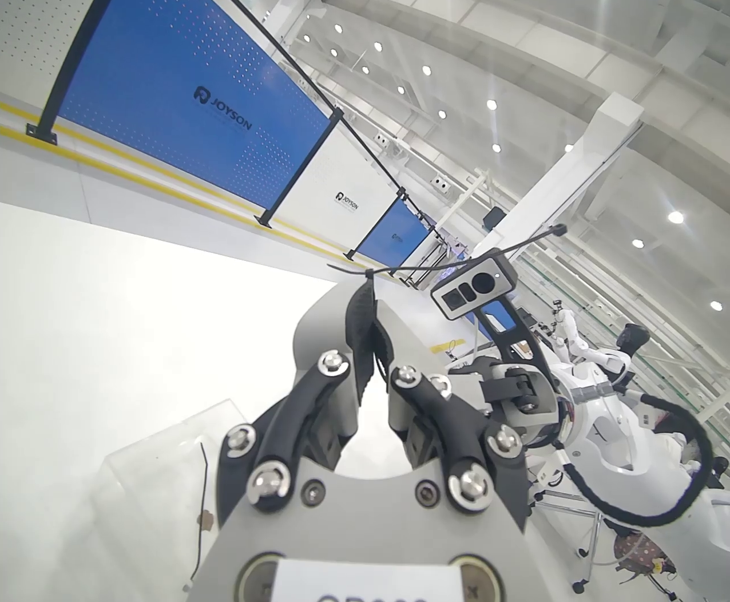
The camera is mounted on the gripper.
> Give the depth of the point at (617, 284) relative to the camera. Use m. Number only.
4.29
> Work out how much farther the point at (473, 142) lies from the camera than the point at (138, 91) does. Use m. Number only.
3.39
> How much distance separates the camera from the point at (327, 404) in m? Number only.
0.08
